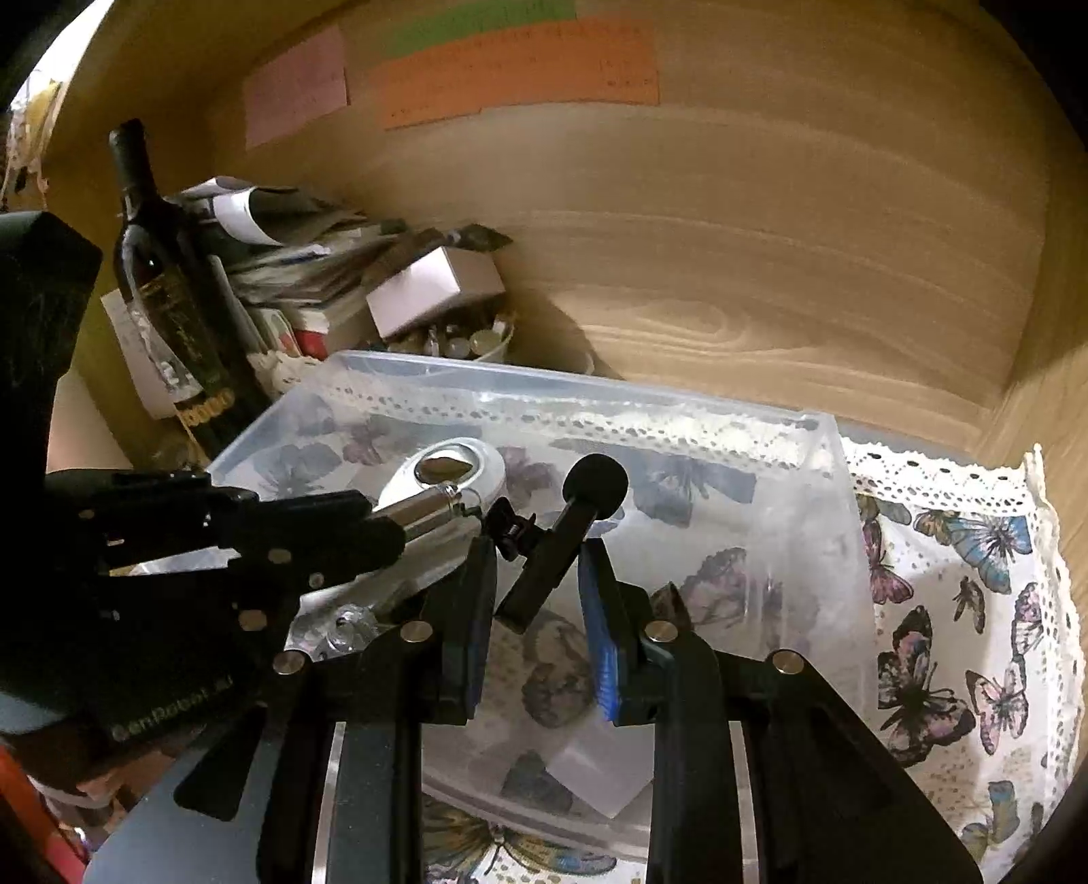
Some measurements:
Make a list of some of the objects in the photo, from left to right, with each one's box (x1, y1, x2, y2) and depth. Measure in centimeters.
1. clear plastic container: [211, 352, 875, 860]; 20.0 cm
2. white paper piece: [212, 188, 282, 246]; 18.5 cm
3. white small box: [367, 247, 505, 339]; 23.7 cm
4. white plastic device: [376, 437, 505, 512]; 18.8 cm
5. white small box: [546, 707, 655, 819]; 11.9 cm

